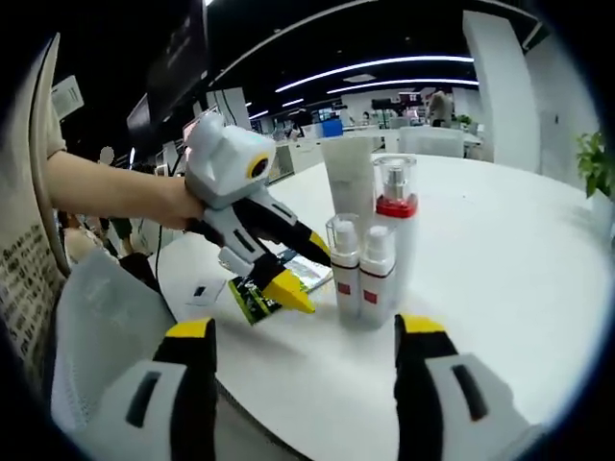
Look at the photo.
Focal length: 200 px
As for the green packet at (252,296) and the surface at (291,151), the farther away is the surface at (291,151).
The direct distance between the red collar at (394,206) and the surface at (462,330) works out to 16 centimetres.
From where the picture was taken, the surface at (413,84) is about 371 centimetres away.
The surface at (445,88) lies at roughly 326 centimetres from the camera.
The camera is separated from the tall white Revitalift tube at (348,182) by 19 centimetres.
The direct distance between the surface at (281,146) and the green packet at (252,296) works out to 356 centimetres.
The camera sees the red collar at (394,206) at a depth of 16 centimetres.
